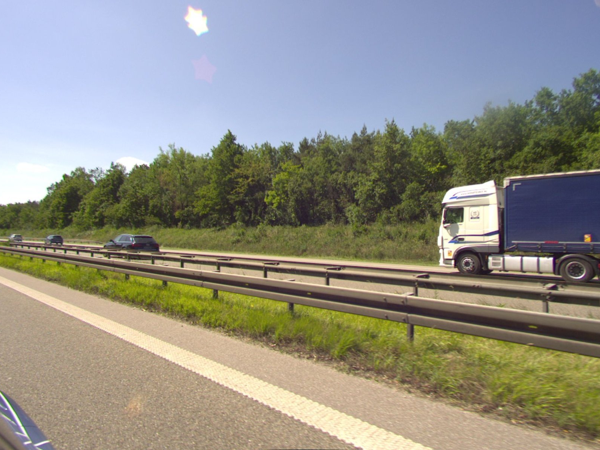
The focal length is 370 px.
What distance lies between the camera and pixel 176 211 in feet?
199

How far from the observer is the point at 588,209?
1307cm

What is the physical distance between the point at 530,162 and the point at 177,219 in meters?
53.3

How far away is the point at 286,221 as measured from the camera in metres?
46.3

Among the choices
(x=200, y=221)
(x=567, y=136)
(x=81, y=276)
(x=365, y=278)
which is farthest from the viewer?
(x=200, y=221)

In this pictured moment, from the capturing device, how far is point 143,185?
71486mm

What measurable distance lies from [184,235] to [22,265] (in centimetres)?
3848

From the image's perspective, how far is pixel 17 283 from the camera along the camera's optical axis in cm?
1088

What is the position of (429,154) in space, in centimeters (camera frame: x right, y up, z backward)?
(1312, 694, -3762)

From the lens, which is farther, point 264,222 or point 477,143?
point 264,222

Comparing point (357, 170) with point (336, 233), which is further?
point (357, 170)

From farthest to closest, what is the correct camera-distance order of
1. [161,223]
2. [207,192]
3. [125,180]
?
[125,180] > [161,223] > [207,192]

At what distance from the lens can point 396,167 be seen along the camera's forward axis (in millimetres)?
35310

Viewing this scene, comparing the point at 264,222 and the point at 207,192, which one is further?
the point at 207,192

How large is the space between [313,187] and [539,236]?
103 feet

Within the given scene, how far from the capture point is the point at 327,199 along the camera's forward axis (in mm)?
45505

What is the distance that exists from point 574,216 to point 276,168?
45011 millimetres

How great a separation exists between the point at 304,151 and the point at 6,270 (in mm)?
43378

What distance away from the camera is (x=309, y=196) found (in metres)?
41.3

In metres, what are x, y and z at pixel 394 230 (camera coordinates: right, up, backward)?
(7.94, -0.45, -31.13)

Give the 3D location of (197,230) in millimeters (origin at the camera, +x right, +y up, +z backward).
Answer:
(-15513, -712, -57109)

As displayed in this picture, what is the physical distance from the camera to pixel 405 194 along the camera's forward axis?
34.4 m

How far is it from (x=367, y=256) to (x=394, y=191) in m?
8.53
